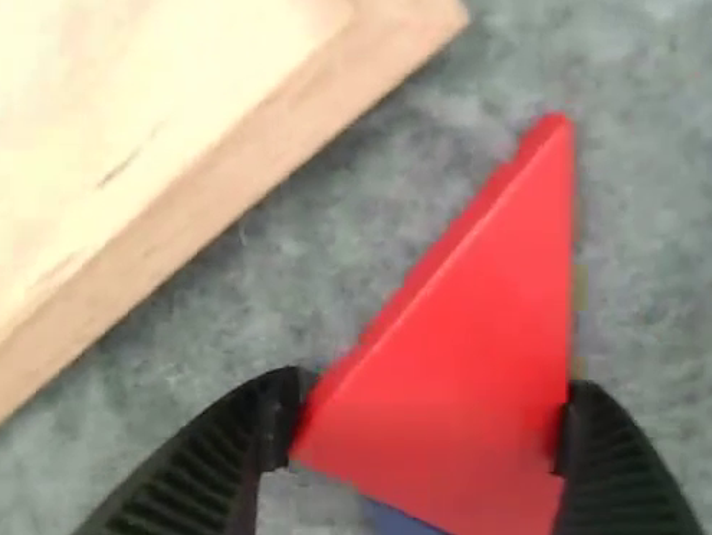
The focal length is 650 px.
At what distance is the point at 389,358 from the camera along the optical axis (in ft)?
0.362

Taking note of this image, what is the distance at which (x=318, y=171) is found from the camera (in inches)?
4.26

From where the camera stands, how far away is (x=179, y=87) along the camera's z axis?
10.0 cm

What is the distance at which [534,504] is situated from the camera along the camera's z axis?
12.4cm

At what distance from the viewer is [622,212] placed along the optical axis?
112 millimetres

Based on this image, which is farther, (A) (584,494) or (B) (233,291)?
(B) (233,291)

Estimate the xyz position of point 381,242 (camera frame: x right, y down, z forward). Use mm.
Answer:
(5, -4, 114)

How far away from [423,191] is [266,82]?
3.1 centimetres

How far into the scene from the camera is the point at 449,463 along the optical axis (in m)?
0.119

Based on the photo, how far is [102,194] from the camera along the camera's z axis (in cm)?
10.8

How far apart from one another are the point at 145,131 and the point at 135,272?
0.022 meters

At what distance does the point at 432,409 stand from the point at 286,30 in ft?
0.218

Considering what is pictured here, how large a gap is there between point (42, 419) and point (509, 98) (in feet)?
0.356

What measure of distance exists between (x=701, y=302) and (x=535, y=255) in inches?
1.45

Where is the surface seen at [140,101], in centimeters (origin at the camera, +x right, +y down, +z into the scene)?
(-3.3, -2.5, 10.1)

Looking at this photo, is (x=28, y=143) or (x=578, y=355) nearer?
(x=28, y=143)

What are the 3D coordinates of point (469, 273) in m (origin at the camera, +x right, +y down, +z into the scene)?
(0.019, 0.001, 0.108)

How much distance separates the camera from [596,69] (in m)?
0.101

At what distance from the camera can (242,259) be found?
11.6 cm

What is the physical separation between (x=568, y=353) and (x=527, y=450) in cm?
2.0
